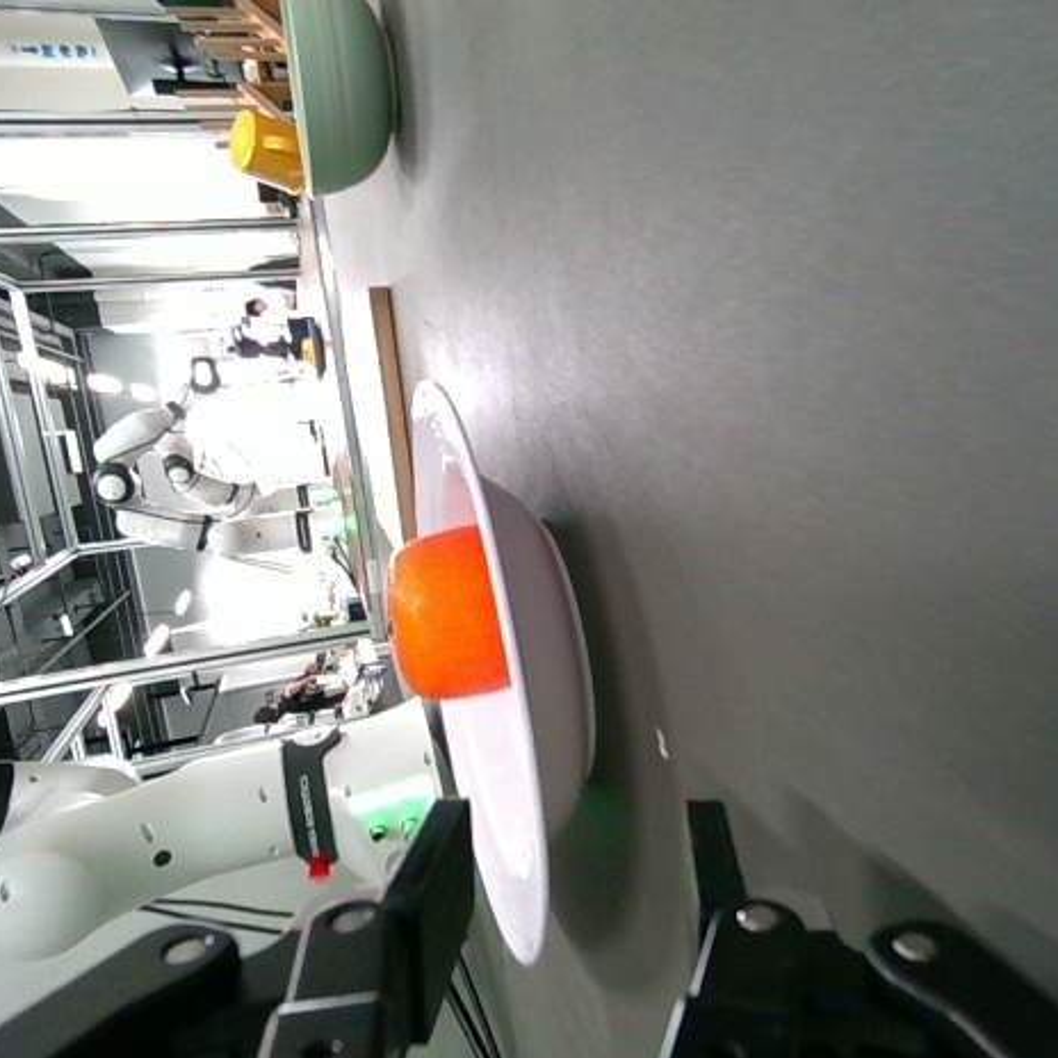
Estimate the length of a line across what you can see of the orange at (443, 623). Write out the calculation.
Actual span ≈ 6.2 cm
Endpoints: (427, 536), (457, 697)
Apparent span = √((457 - 427)² + (697 - 536)²) = 164 px
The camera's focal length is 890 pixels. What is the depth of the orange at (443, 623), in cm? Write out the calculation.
Distance = focal length × actual span / apparent span = 890 × 6.2 / 164 = 33.6 cm
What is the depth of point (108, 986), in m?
0.105
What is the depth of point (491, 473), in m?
0.420
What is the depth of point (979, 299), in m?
0.108
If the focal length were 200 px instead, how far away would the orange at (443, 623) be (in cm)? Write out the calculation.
Distance = focal length × actual span / apparent span = 200 × 6.2 / 164 = 7.6 cm
